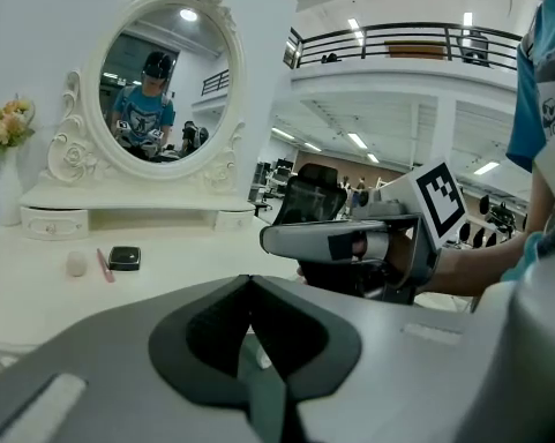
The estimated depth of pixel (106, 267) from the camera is 25.5 centimeters.
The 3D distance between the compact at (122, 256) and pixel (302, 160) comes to 531.4 centimeters.
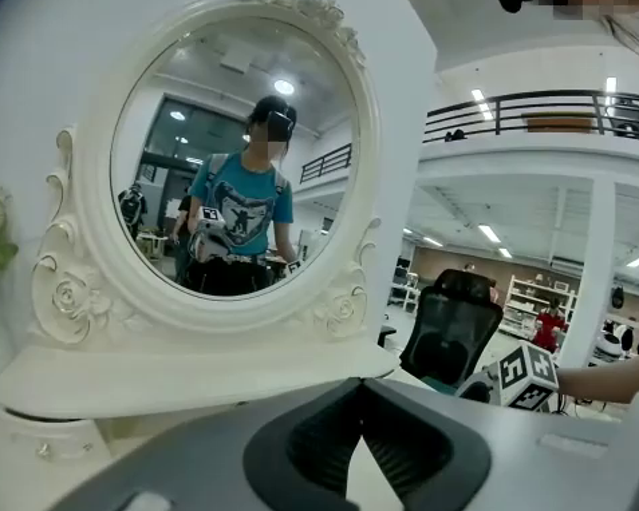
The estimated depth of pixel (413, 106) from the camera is 52.6 centimeters.
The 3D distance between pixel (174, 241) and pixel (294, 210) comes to 22.2 centimeters.
